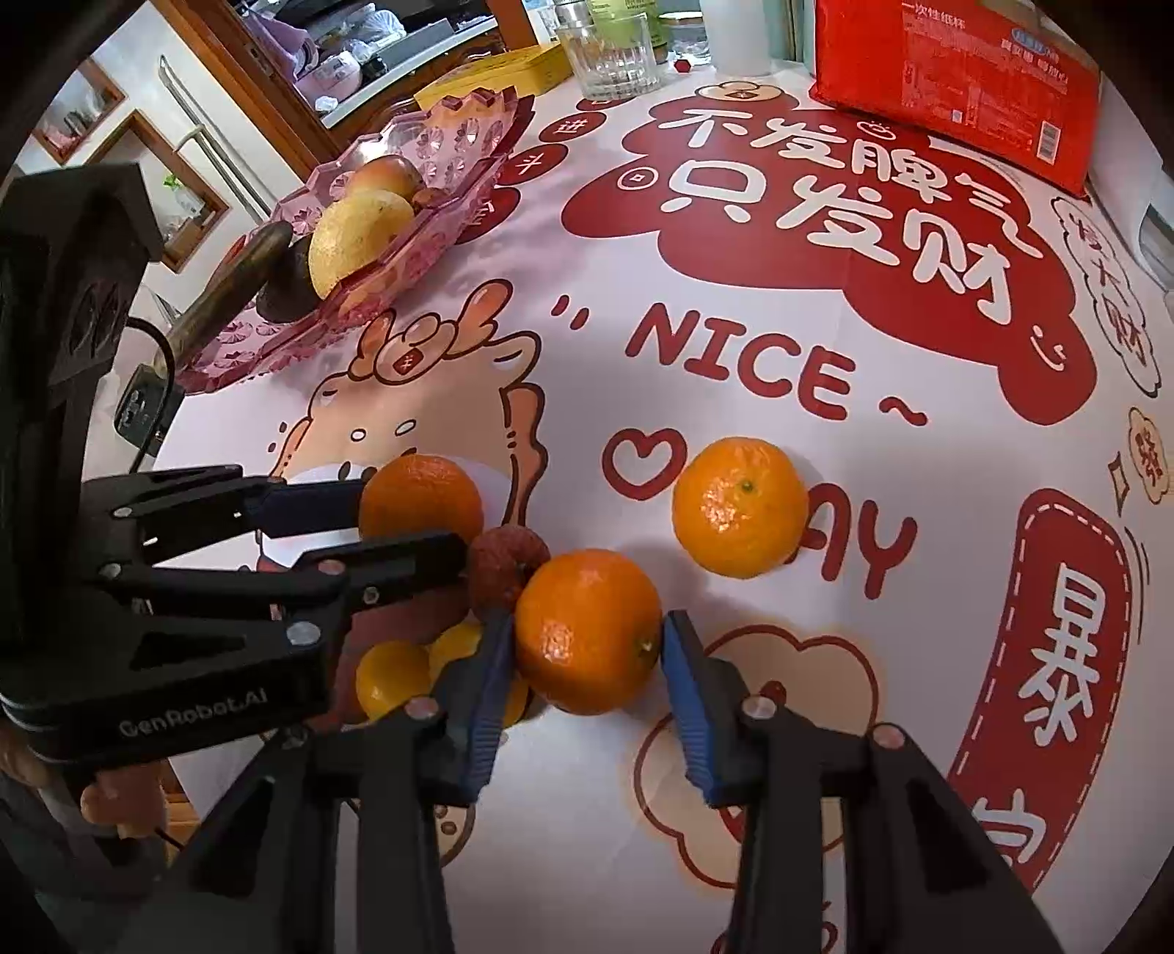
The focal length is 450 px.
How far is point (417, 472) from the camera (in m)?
0.145
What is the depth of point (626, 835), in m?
0.118
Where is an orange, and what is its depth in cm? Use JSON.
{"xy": [739, 498], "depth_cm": 11.3}
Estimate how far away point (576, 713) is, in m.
0.110
